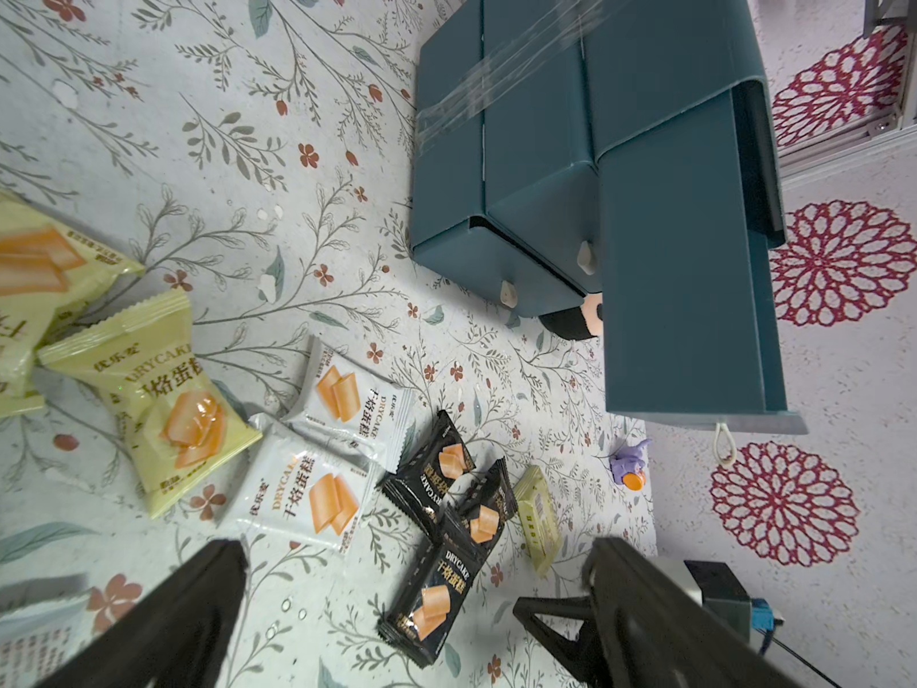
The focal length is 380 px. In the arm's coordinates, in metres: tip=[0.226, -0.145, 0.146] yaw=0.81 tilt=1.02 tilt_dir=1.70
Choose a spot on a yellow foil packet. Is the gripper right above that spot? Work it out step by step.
Yellow foil packet: pixel (0, 290)
Spot straight below the gripper: (232, 507)
Offset right in the image ≈ -0.089 m
Offset up in the image ≈ 0.076 m
Image right, in the arm's axes = (cos(yaw), sin(yaw)) = (cos(0.81), sin(0.81)) = (0.689, 0.724)
Image up, in the arm's axes = (-sin(yaw), cos(yaw)) = (-0.724, 0.689)
Move = offset right × image right + offset up × image up = -0.089 × (0.689, 0.724) + 0.076 × (-0.724, 0.689) = (-0.116, -0.012) m
Goal = tip + move = (0.226, -0.145) + (-0.116, -0.012) = (0.110, -0.157) m
Distance to move = √((-0.116)² + (-0.012)²) = 0.117 m
Lined up (within 0.02 m)? 0.117 ≥ 0.02, so no
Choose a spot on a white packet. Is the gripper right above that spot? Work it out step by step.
White packet: pixel (344, 390)
Spot straight below the gripper: (232, 507)
Offset right in the image ≈ 0.057 m
Offset up in the image ≈ 0.057 m
Image right, in the arm's axes = (cos(yaw), sin(yaw)) = (cos(0.81), sin(0.81)) = (0.689, 0.724)
Image up, in the arm's axes = (-sin(yaw), cos(yaw)) = (-0.724, 0.689)
Move = offset right × image right + offset up × image up = 0.057 × (0.689, 0.724) + 0.057 × (-0.724, 0.689) = (-0.002, 0.081) m
Goal = tip + move = (0.226, -0.145) + (-0.002, 0.081) = (0.224, -0.064) m
Distance to move = √((-0.002)² + 0.081²) = 0.081 m
Lined up (within 0.02 m)? 0.081 ≥ 0.02, so no
